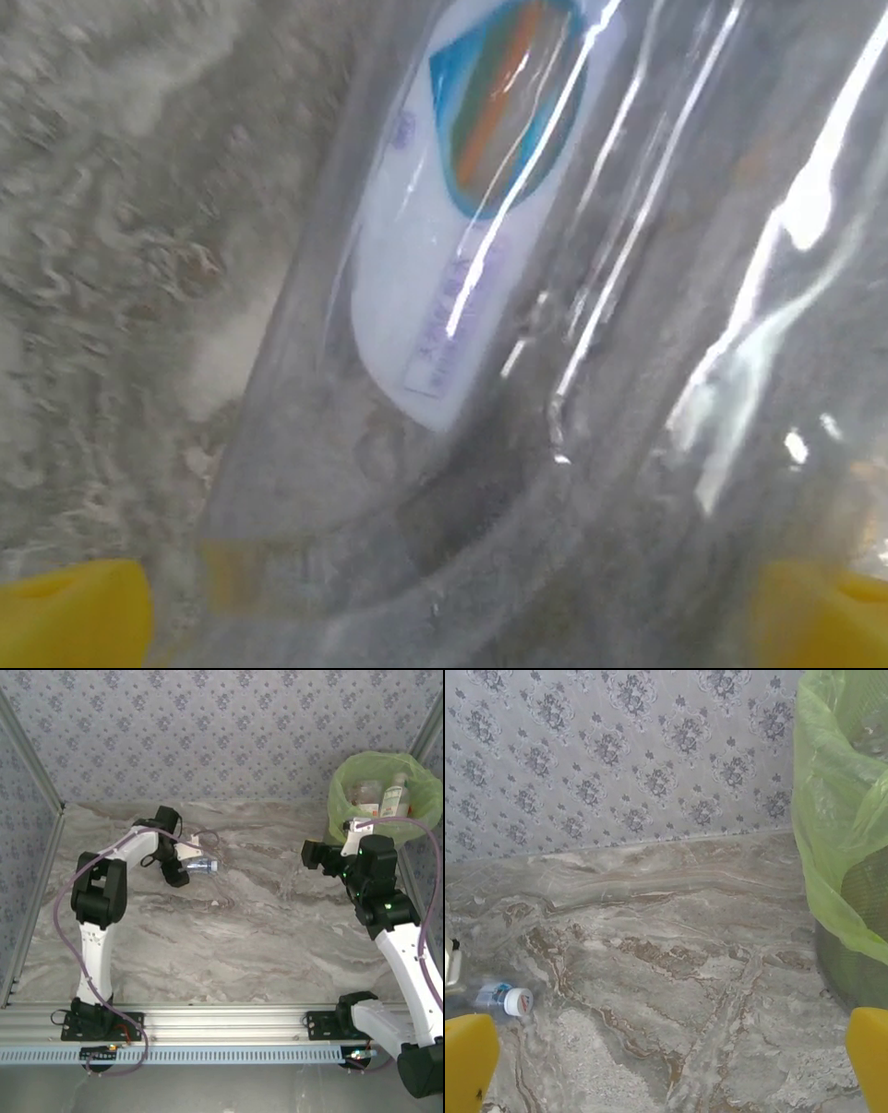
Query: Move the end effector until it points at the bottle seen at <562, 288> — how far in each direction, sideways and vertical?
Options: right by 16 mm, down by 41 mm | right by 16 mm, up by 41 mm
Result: right by 16 mm, up by 41 mm
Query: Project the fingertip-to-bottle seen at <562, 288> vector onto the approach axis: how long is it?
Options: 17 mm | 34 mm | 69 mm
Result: 17 mm
